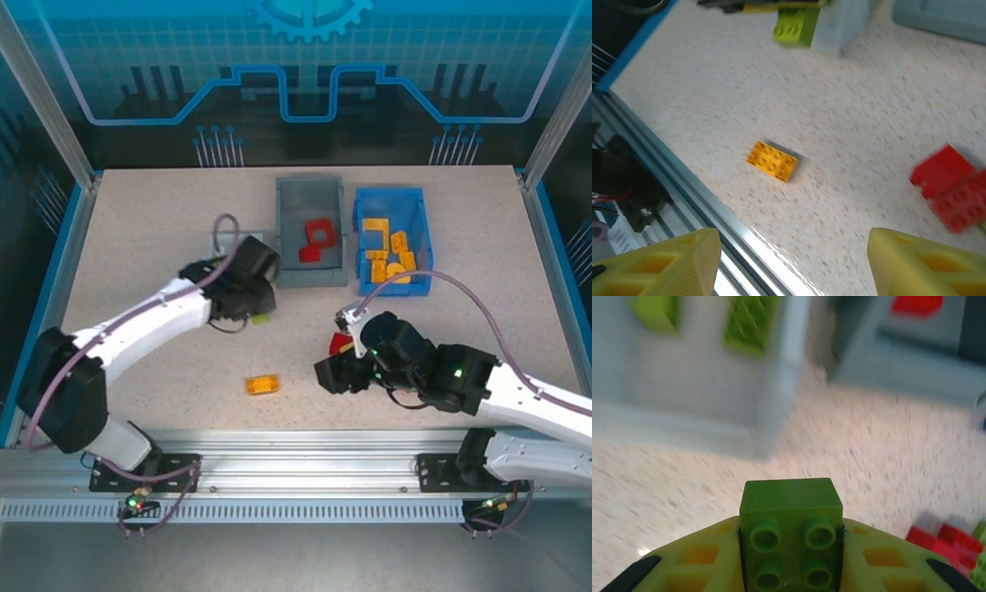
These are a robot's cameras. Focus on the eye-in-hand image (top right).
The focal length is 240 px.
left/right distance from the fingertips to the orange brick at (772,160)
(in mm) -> left: 24
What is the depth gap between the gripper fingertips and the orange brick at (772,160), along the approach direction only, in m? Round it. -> 0.19
